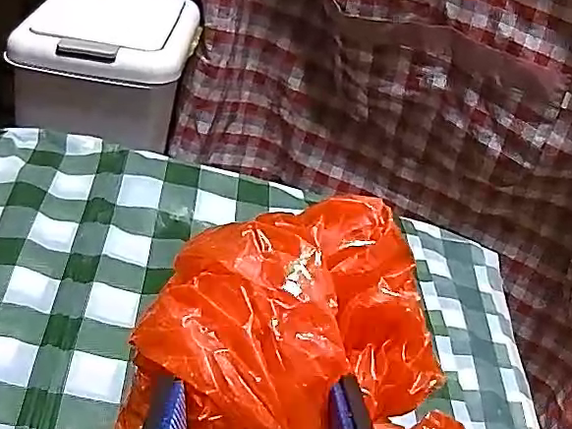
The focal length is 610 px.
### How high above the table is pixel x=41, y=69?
0.0 cm.

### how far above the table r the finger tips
18.5 cm.

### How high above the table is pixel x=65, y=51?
2.0 cm.

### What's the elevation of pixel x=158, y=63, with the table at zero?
2.1 cm.

